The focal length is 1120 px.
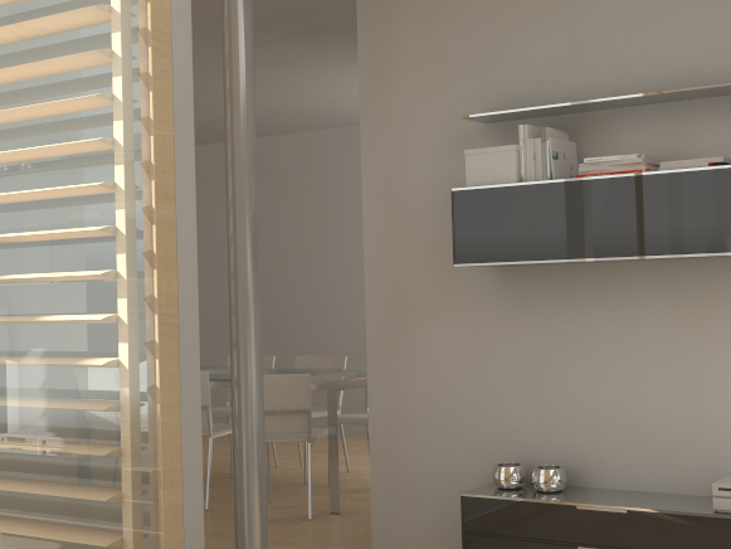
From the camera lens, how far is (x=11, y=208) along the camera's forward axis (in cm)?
347

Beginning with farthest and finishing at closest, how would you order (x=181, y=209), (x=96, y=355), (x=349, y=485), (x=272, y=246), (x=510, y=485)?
(x=272, y=246), (x=349, y=485), (x=510, y=485), (x=181, y=209), (x=96, y=355)

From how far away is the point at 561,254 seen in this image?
4119 mm

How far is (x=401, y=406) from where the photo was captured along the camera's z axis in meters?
4.90

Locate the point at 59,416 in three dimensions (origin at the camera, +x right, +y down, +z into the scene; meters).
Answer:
(-0.96, 0.44, 3.59)

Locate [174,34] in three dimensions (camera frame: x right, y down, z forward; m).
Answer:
(-0.68, -0.86, 4.04)

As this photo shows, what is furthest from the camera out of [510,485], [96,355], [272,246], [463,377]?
[272,246]

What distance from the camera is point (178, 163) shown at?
4031 mm

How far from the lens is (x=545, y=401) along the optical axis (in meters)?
4.49

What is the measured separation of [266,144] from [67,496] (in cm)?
700

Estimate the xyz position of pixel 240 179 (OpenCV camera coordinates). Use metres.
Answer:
(-0.47, -0.36, 4.24)

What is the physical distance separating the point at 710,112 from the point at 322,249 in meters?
6.12

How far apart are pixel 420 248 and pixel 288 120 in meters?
4.75

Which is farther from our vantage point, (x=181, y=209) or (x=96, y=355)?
(x=181, y=209)

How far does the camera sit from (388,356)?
4.95 metres

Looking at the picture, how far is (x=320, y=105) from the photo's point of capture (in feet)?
28.3

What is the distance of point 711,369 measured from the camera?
4092 millimetres

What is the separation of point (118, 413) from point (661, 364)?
1997 mm

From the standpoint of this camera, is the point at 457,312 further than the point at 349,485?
No

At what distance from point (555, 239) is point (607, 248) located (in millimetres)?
212

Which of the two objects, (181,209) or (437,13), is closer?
(181,209)

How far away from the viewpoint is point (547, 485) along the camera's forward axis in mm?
4289

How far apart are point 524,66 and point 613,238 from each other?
940 millimetres
